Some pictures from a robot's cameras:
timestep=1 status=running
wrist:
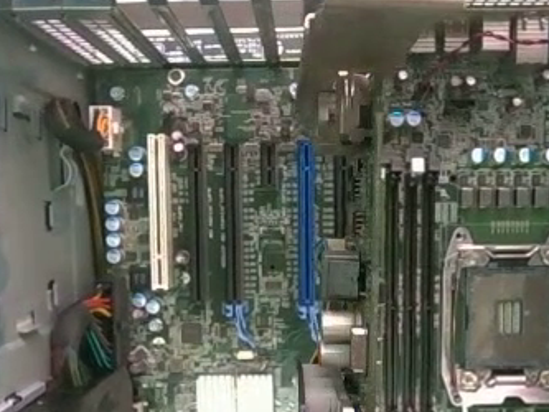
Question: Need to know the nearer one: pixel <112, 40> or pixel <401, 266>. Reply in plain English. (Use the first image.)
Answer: Pixel <112, 40> and pixel <401, 266> differ in depth, and the closer of them is pixel <112, 40>.

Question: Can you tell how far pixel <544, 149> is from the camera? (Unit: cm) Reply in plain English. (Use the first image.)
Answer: The camera's distance to pixel <544, 149> comes out to 36.3 centimeters.

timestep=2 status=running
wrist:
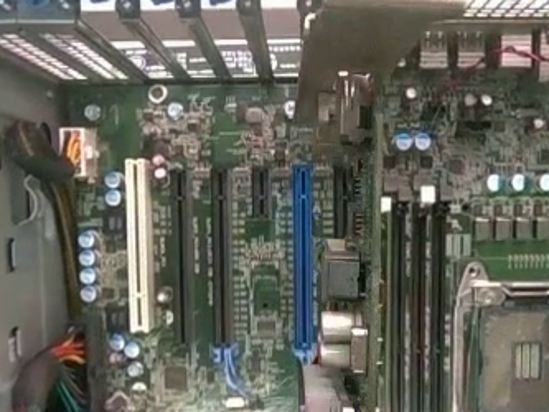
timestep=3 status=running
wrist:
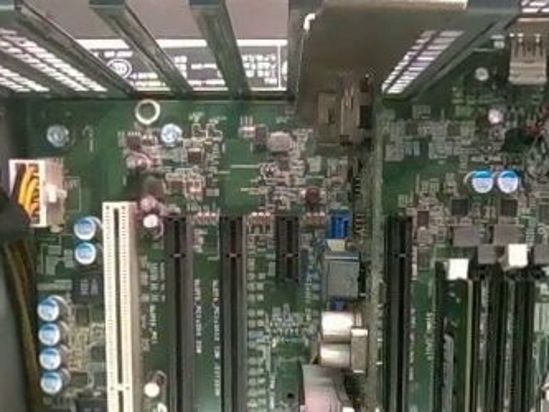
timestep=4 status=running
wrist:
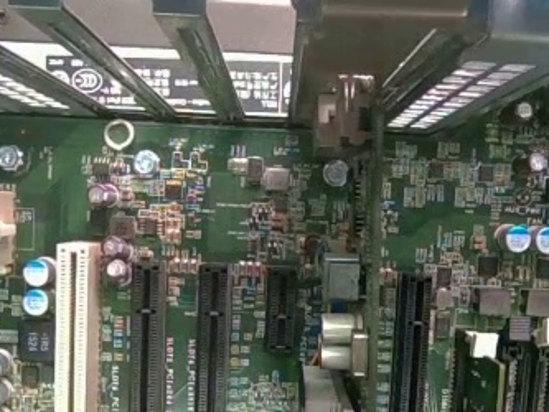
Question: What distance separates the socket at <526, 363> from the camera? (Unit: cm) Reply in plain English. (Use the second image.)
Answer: The camera's distance to the socket at <526, 363> comes out to 32.3 centimeters.

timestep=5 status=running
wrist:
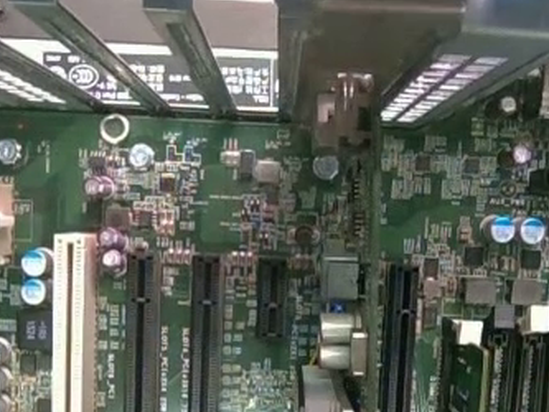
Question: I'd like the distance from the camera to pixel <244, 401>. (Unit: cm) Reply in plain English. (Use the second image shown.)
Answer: The z-distance from the camera to pixel <244, 401> is 32.9 centimeters.

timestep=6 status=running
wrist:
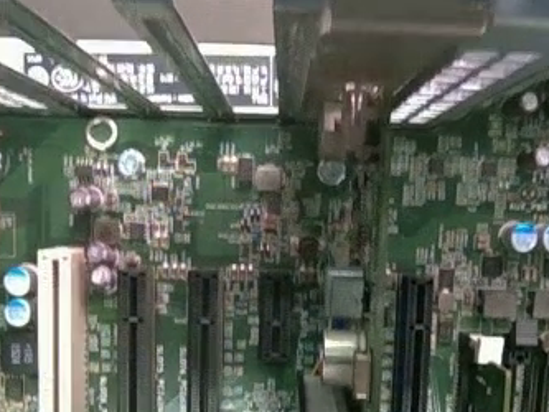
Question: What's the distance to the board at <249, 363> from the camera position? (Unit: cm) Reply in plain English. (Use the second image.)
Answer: The board at <249, 363> sits 33.0 centimeters from the camera.

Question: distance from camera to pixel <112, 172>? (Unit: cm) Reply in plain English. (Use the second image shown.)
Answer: The distance from the camera to pixel <112, 172> is 33.4 centimeters.

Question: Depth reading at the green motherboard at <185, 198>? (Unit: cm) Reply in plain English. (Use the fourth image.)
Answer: The green motherboard at <185, 198> appears at a camera distance of 20.3 centimeters.

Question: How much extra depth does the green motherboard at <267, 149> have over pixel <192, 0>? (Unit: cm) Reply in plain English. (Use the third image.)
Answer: The green motherboard at <267, 149> is more remote from the camera than pixel <192, 0> by 10.7 centimeters.

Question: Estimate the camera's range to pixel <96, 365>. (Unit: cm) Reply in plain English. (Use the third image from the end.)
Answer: The z-distance from the camera to pixel <96, 365> is 19.8 centimeters.

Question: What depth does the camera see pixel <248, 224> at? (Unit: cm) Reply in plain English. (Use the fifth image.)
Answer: Pixel <248, 224> sits 20.8 centimeters from the camera.

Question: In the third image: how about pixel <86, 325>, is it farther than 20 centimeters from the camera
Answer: yes

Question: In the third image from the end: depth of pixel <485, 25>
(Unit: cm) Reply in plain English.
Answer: The estimated depth of pixel <485, 25> from the camera is 9.5 centimeters.

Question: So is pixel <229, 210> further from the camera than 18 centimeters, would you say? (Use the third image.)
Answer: yes

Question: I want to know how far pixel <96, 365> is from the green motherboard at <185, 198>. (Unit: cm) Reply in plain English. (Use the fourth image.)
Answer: The straight-line distance between pixel <96, 365> and the green motherboard at <185, 198> is 5.8 centimeters.

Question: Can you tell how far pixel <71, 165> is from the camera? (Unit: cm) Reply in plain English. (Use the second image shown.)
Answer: The camera's distance to pixel <71, 165> comes out to 29.5 centimeters.

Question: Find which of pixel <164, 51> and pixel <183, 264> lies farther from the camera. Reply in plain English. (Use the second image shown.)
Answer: As for pixel <164, 51> and pixel <183, 264>, the farther away is pixel <183, 264>.

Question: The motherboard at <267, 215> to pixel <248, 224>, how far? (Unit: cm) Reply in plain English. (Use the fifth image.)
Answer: As the crow flies, the motherboard at <267, 215> to pixel <248, 224> is 0.7 centimeters.

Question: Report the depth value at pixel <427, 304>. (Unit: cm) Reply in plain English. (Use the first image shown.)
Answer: The image puts pixel <427, 304> at a depth of 36.4 centimeters.

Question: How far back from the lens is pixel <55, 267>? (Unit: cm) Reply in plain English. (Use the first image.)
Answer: Looking through the camera, pixel <55, 267> is about 32.4 centimeters away.

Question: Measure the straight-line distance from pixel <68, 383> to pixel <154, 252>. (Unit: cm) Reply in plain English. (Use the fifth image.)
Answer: The Euclidean distance from pixel <68, 383> to pixel <154, 252> measures 4.8 centimeters.

